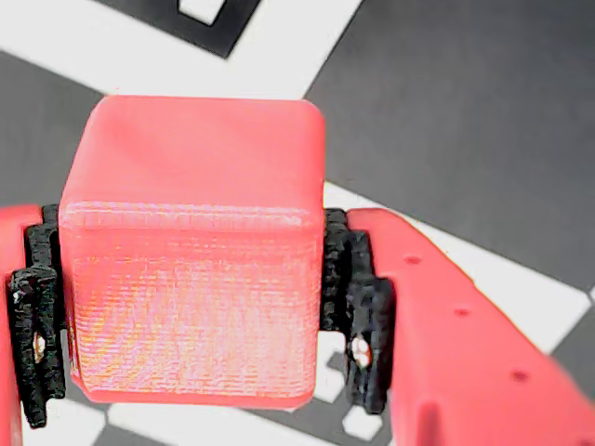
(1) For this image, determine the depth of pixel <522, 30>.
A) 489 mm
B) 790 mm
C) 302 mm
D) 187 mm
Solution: D
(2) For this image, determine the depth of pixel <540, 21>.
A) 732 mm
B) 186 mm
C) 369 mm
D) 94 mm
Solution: B
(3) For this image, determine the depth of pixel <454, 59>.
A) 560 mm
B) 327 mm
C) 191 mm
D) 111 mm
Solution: C
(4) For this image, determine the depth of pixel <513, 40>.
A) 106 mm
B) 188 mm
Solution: B
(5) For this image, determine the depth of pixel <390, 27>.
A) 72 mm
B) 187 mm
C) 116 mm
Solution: B
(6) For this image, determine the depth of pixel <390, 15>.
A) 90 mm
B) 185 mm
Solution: B
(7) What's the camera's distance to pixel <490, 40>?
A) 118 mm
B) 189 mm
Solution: B
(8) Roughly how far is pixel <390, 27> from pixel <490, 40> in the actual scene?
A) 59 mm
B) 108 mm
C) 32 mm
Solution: C
